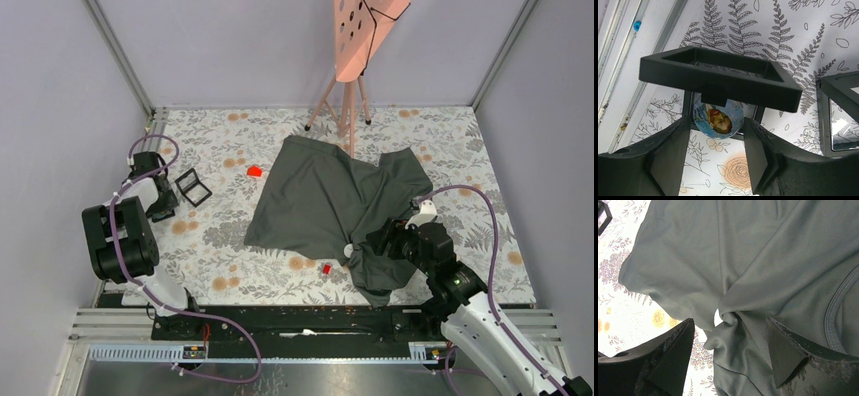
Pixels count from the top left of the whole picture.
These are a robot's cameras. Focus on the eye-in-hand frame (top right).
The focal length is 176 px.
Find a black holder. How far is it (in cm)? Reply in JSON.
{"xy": [716, 79], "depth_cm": 7.0}
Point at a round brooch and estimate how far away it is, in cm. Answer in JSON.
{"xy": [718, 117], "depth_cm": 14.6}
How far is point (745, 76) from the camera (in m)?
0.072
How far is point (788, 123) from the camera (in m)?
0.156
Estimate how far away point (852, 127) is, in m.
0.147
